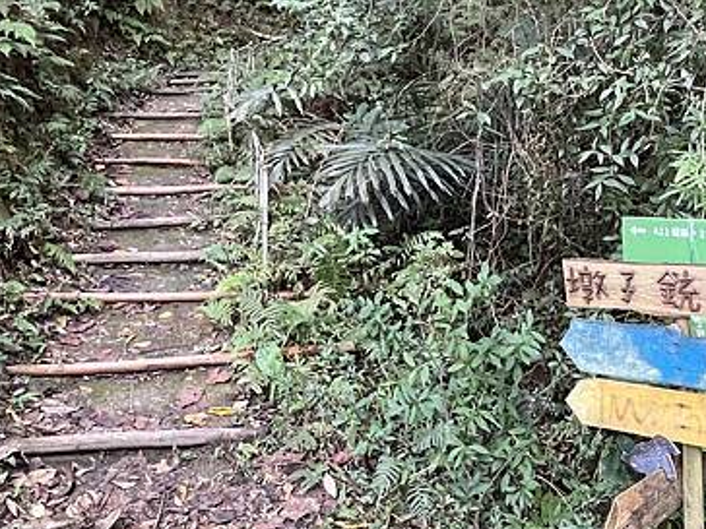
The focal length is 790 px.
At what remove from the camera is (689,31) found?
262 cm

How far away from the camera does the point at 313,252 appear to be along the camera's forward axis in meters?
4.09

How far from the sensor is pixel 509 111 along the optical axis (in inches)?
131

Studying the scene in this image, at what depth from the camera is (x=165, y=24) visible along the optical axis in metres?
8.12

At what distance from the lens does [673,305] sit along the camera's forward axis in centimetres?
205

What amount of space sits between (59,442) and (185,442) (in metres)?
0.49

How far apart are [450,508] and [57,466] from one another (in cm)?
160

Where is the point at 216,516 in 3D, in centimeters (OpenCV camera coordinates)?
(-51, 96, 315)

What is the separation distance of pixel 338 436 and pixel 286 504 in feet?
1.16

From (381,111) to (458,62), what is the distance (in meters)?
0.91

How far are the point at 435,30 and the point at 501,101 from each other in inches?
32.8

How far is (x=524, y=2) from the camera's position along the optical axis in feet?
10.5

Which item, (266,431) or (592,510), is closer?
(592,510)

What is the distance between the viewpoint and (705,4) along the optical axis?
8.39 ft

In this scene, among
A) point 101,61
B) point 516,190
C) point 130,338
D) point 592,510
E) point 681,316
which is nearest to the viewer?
point 681,316

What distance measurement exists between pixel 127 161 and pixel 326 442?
3.10 m

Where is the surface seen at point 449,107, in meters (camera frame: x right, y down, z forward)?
(0.48, -0.79, 3.87)

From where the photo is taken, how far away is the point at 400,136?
4.15 m

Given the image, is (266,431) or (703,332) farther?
(266,431)

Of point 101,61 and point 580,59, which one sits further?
point 101,61

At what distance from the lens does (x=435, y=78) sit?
4.15 m

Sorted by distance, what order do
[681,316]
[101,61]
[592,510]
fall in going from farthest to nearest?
[101,61], [592,510], [681,316]

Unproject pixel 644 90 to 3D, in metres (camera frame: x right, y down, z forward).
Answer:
(1.07, -0.64, 2.75)
